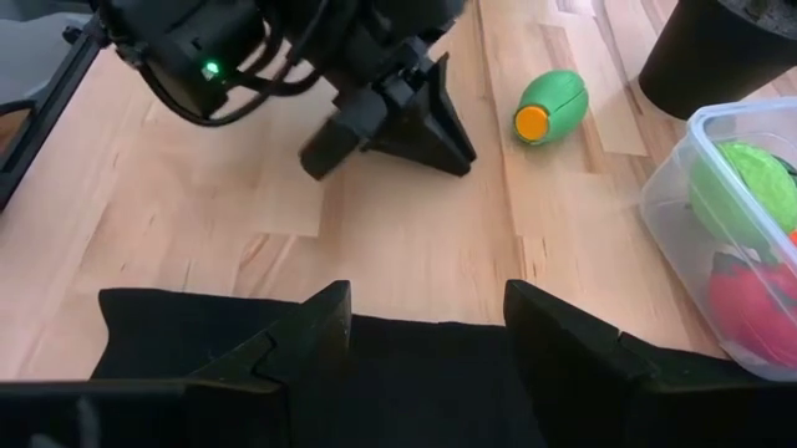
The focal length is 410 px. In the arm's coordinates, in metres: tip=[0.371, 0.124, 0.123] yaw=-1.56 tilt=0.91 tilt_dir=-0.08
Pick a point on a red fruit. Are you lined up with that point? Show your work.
Red fruit: pixel (754, 310)
Spot straight below the gripper: (388, 383)
Gap right in the picture ≈ 0.214 m
Gap up in the picture ≈ 0.041 m
Picture right, in the arm's axes = (cos(yaw), sin(yaw)) = (cos(-1.56), sin(-1.56)) = (0.011, -1.000)
Picture up, in the arm's axes = (-sin(yaw), cos(yaw)) = (1.000, 0.011)
Move = gap right · picture right + gap up · picture up = 0.214 · (0.011, -1.000) + 0.041 · (1.000, 0.011) = (0.043, -0.214) m
New position = tip + move = (0.371, 0.124) + (0.043, -0.214) = (0.414, -0.090) m
Length of the move = √(0.043² + (-0.214)²) = 0.218 m
Lined up (within 0.02 m)? 0.218 ≥ 0.02, so no
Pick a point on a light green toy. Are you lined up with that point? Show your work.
Light green toy: pixel (554, 101)
Spot straight below the gripper: (388, 383)
Gap right in the picture ≈ 0.123 m
Gap up in the picture ≈ 0.204 m
Picture right, in the arm's axes = (cos(yaw), sin(yaw)) = (cos(-1.56), sin(-1.56)) = (0.011, -1.000)
Picture up, in the arm's axes = (-sin(yaw), cos(yaw)) = (1.000, 0.011)
Move = gap right · picture right + gap up · picture up = 0.123 · (0.011, -1.000) + 0.204 · (1.000, 0.011) = (0.205, -0.121) m
New position = tip + move = (0.371, 0.124) + (0.205, -0.121) = (0.576, 0.003) m
Length of the move = √(0.205² + (-0.121)²) = 0.238 m
Lined up (within 0.02 m)? 0.238 ≥ 0.02, so no
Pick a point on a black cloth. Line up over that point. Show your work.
Black cloth: pixel (432, 387)
Spot straight below the gripper: (388, 383)
Gap right in the picture ≈ 0.024 m
Gap up in the picture ≈ -0.001 m
Picture right, in the arm's axes = (cos(yaw), sin(yaw)) = (cos(-1.56), sin(-1.56)) = (0.011, -1.000)
Picture up, in the arm's axes = (-sin(yaw), cos(yaw)) = (1.000, 0.011)
Move = gap right · picture right + gap up · picture up = 0.024 · (0.011, -1.000) + (-0.001) · (1.000, 0.011) = (-0.001, -0.024) m
New position = tip + move = (0.371, 0.124) + (-0.001, -0.024) = (0.370, 0.100) m
Length of the move = √((-0.001)² + (-0.024)²) = 0.024 m
Lined up to begin with (within 0.02 m)? 0.024 ≥ 0.02, so no
